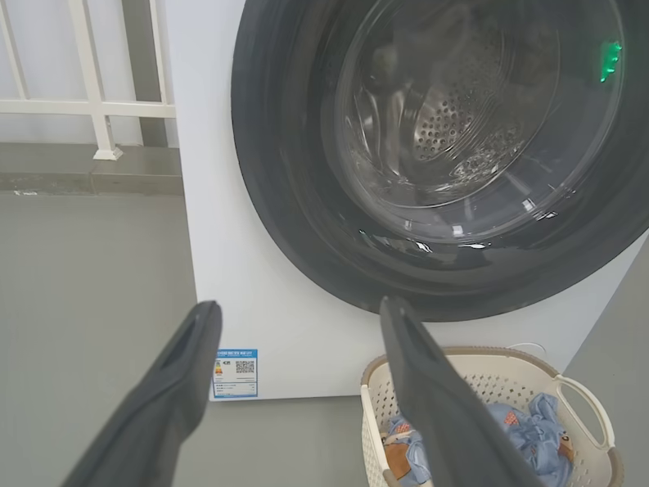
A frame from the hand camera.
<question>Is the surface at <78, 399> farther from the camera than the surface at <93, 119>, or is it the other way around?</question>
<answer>surface at <93, 119></answer>
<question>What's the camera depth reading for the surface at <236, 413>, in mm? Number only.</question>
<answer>593</answer>
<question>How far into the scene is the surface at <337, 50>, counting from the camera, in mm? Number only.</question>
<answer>356</answer>
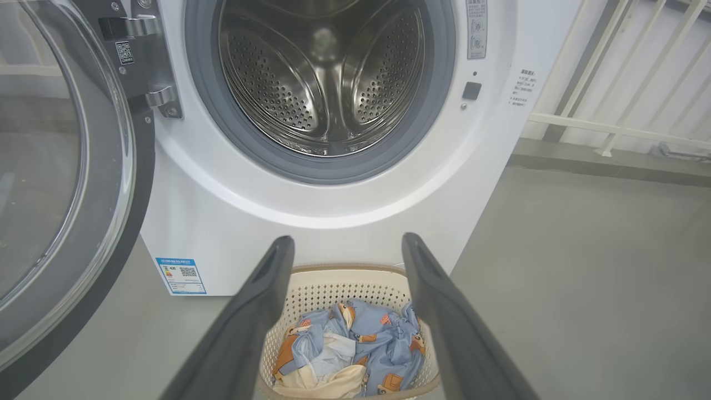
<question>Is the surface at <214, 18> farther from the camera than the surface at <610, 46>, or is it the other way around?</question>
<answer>surface at <610, 46></answer>
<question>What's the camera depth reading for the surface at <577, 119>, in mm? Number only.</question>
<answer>1324</answer>
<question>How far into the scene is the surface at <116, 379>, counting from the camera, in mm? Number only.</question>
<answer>413</answer>
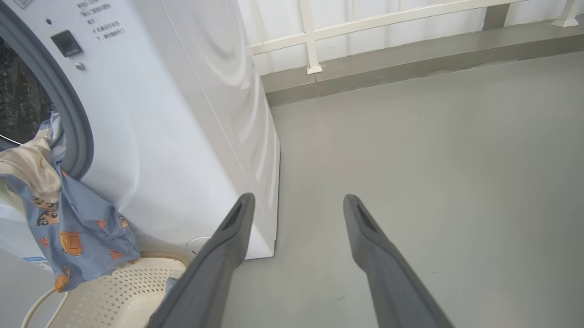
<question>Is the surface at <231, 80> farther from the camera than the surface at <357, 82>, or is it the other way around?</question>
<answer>surface at <357, 82></answer>
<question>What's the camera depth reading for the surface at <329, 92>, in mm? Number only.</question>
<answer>959</answer>
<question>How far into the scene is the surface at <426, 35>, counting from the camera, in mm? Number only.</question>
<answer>1017</answer>
